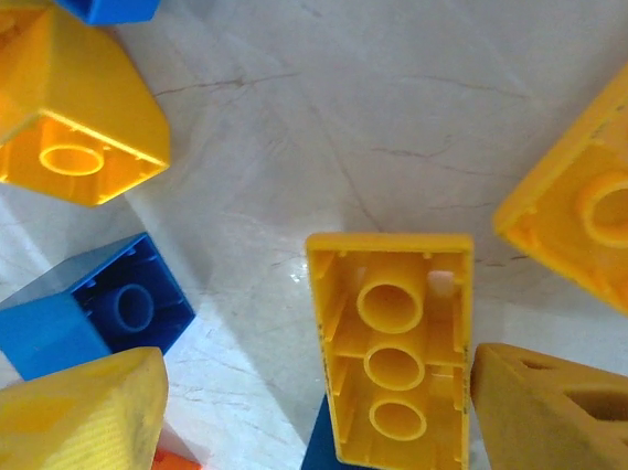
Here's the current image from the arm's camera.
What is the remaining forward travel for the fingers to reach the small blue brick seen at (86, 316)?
13 millimeters.

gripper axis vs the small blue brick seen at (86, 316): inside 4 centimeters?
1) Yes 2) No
2

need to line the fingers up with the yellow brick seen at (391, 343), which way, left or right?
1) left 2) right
2

